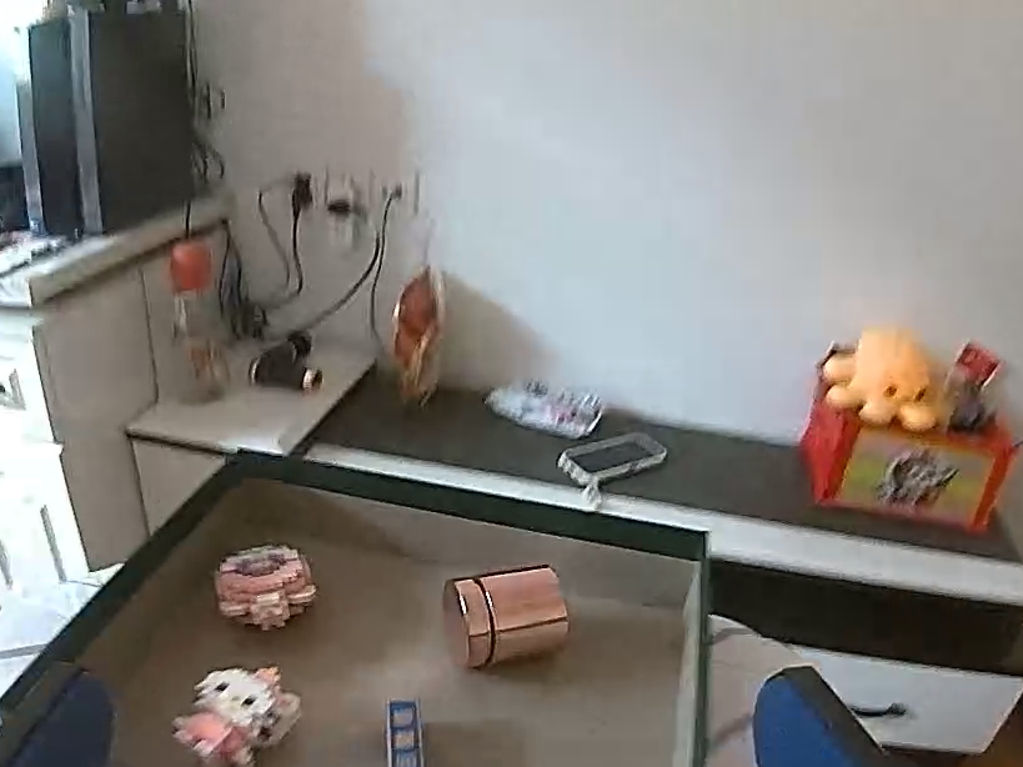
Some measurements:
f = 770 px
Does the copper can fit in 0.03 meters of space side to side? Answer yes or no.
No
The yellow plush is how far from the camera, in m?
Approximately 0.975 meters
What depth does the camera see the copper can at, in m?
Approximately 0.353 meters
